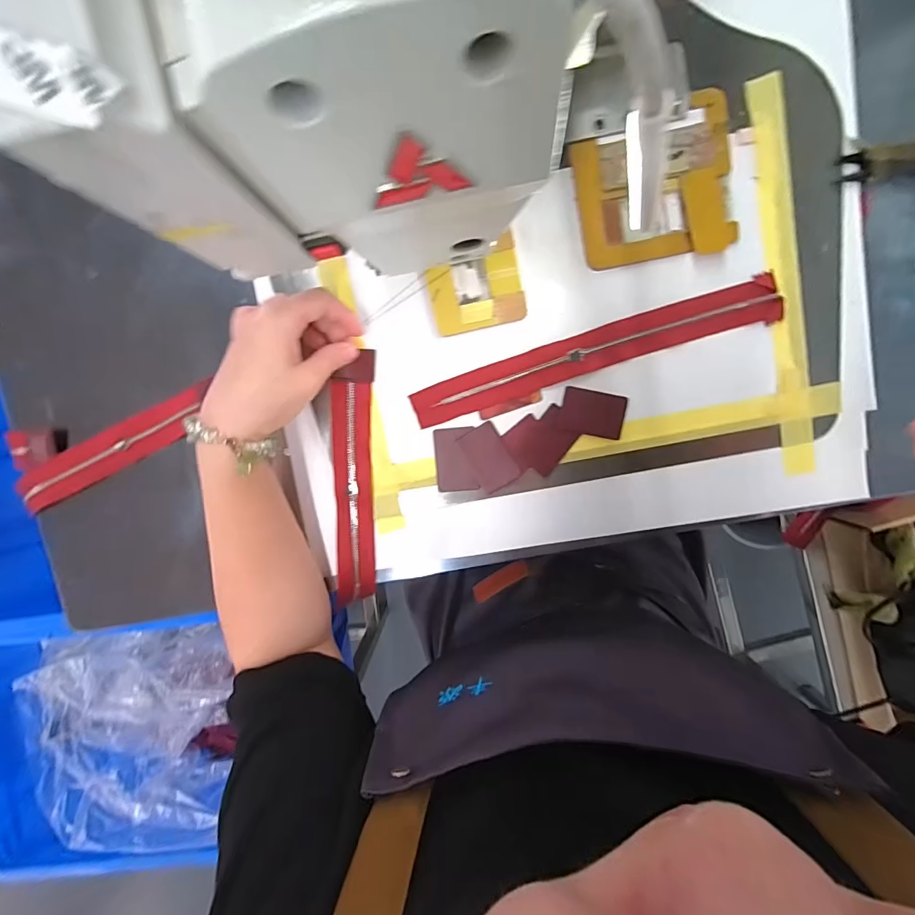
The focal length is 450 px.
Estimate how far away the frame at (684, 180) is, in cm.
33.2
